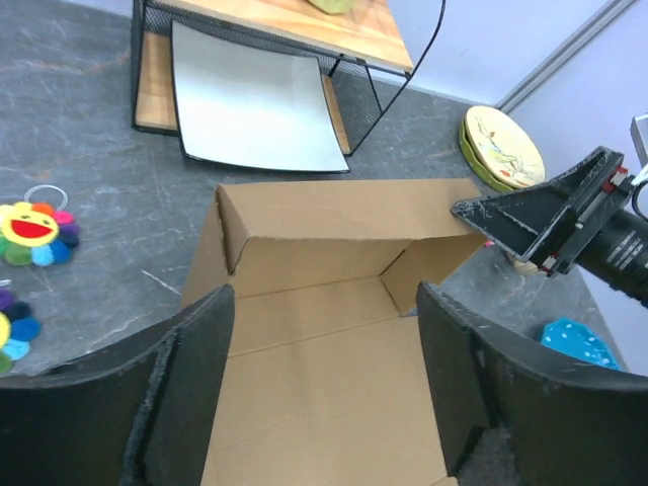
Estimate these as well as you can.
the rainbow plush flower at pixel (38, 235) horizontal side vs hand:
left
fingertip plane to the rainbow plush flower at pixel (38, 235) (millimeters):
144
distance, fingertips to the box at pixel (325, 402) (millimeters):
299
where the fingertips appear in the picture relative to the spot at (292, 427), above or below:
above
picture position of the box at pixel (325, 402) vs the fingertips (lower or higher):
lower
